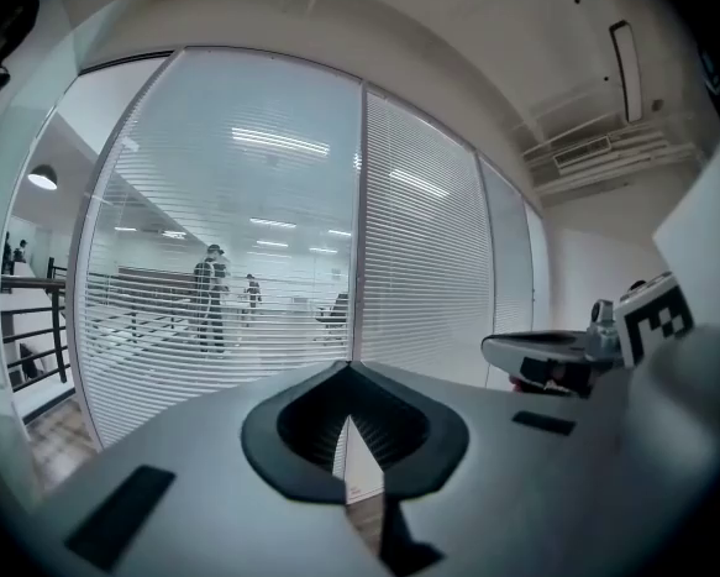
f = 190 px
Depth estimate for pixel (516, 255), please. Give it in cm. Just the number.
117.3
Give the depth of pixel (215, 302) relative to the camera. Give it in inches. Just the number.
17.4
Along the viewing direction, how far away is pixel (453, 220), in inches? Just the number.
34.4
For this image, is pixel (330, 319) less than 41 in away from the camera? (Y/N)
Y.
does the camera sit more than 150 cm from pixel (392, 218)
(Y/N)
N.
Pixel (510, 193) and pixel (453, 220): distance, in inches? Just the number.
35.8
